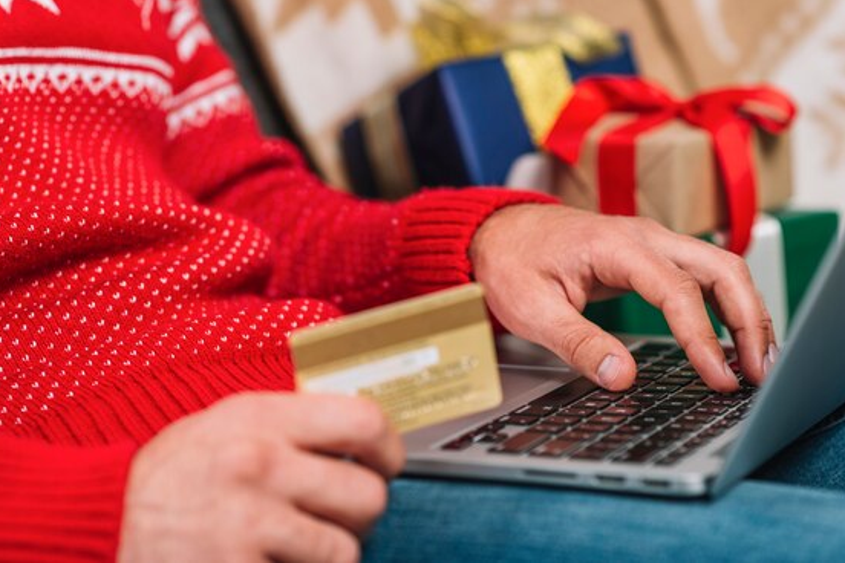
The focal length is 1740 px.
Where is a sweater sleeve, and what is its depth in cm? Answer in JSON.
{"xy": [334, 218], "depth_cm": 103.5}
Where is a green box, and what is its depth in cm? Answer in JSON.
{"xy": [795, 259], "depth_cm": 128.8}
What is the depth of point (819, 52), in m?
1.68
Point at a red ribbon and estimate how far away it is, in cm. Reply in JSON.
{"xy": [659, 110], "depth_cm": 130.3}
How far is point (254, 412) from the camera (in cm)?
72.7
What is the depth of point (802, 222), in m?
1.28
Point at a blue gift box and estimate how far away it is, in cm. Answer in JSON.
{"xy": [461, 124], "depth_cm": 129.1}
